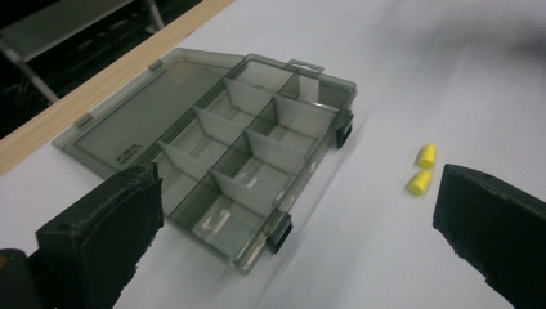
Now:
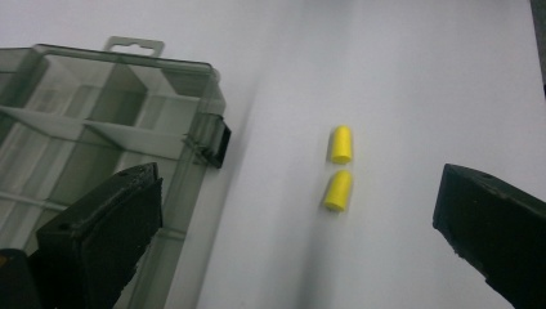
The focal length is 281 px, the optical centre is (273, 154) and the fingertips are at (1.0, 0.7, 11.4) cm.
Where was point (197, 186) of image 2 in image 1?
[324, 153]
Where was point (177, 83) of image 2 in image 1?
[323, 93]
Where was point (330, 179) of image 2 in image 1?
[415, 175]
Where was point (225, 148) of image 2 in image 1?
[346, 138]
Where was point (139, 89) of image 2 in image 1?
[294, 94]
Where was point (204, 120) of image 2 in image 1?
[343, 114]
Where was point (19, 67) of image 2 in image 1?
[235, 66]
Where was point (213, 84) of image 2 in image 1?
[351, 98]
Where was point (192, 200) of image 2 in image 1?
[319, 159]
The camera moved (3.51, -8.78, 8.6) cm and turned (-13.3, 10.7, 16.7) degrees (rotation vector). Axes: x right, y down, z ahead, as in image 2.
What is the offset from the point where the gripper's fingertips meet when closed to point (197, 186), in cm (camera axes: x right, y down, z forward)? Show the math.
In image 1: (324, 153)
Lens distortion: small
Without the rotation = (324, 153) rotated by (13.3, -10.7, -16.7) degrees = (260, 80)
Disparity in y = 80 - 186 = -106 px
Pixels from centre = 80 - 154 = -74 px
Depth = (focal length * move down - pixels from centre * move ahead) / disparity = (281 * (-8.78) - (-74) * 8.6) / (-106) = (-2467.18 - (-636.4)) / (-106) = -1830.78 / (-106) = 17.3 cm
Right of the camera = (x - centre x) * depth / focal length = (197 - 273) * 17.3 / 281 = -4.7 cm
Down from the camera = (y - centre y) * depth / focal length = (186 - 154) * 17.3 / 281 = 2.0 cm
Offset = (right, down, depth) - fingertips = (-4.7, 2.0, 17.3) - (1.0, 0.7, 11.4) = (-5.7, 1.3, 5.9) cm
Between the fingers? no
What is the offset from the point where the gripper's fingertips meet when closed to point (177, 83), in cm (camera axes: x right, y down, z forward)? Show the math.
In image 1: (323, 93)
Lens distortion: small
Without the rotation = (323, 93) rotated by (13.3, -10.7, -16.7) degrees = (241, 16)
Disparity in y = 16 - 83 = -67 px
Pixels from centre = 16 - 154 = -138 px
Depth = (focal length * move down - pixels from centre * move ahead) / disparity = (281 * (-8.78) - (-138) * 8.6) / (-67) = (-2467.18 - (-1186.8)) / (-67) = -1280.38 / (-67) = 19.1 cm
Right of the camera = (x - centre x) * depth / focal length = (177 - 273) * 19.1 / 281 = -6.5 cm
Down from the camera = (y - centre y) * depth / focal length = (83 - 154) * 19.1 / 281 = -4.8 cm
Offset = (right, down, depth) - fingertips = (-6.5, -4.8, 19.1) - (1.0, 0.7, 11.4) = (-7.5, -5.5, 7.7) cm
Between the fingers? no
